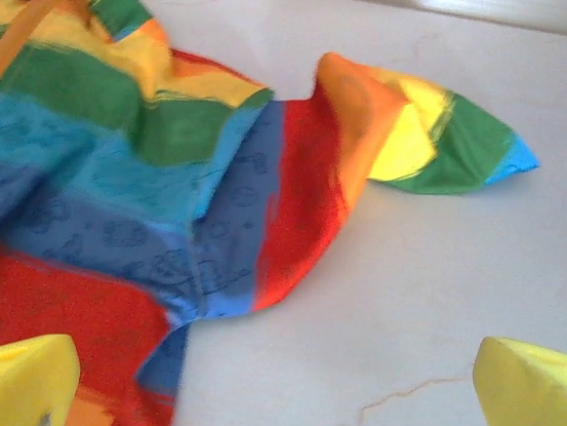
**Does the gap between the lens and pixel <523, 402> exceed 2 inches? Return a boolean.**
True

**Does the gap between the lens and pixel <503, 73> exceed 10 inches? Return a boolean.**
True

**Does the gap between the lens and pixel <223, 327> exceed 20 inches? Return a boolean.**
False

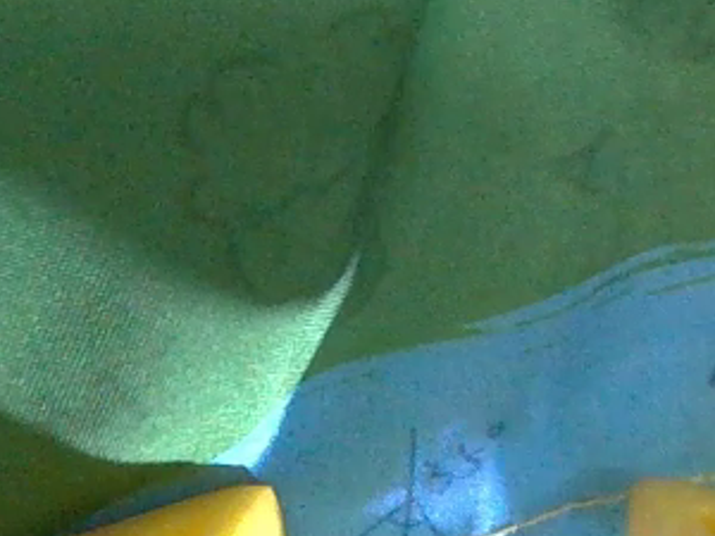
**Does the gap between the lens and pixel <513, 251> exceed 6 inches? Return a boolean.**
False

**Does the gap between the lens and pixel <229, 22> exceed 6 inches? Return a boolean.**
False

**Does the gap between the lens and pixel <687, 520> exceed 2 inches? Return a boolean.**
True

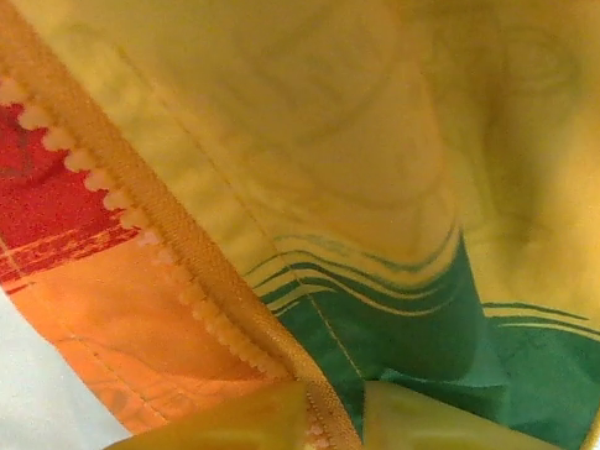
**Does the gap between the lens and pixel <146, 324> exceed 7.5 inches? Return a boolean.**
False

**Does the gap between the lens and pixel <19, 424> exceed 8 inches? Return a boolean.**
False

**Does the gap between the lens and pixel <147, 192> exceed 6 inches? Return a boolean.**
False

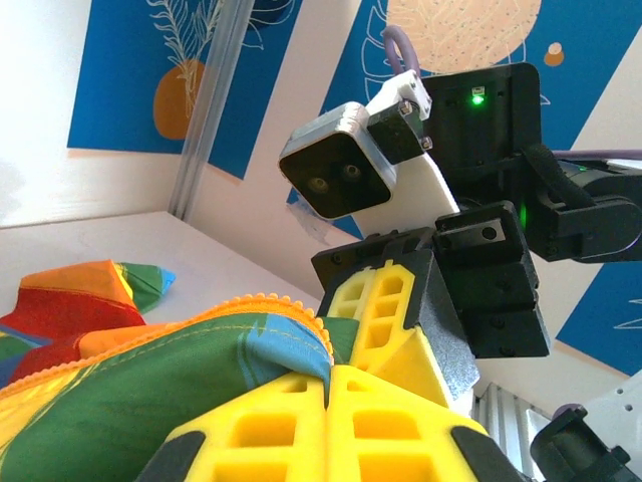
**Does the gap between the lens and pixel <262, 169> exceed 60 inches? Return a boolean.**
False

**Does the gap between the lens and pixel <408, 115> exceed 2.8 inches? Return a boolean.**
True

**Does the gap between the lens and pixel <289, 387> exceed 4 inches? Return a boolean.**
False

